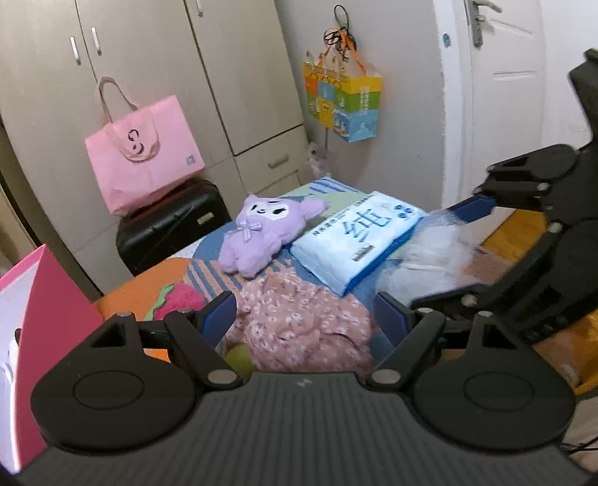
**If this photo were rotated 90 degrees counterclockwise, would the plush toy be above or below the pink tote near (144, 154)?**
Above

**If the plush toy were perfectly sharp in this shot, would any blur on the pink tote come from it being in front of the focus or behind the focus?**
Behind the focus

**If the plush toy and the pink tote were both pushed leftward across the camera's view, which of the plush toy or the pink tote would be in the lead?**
The pink tote

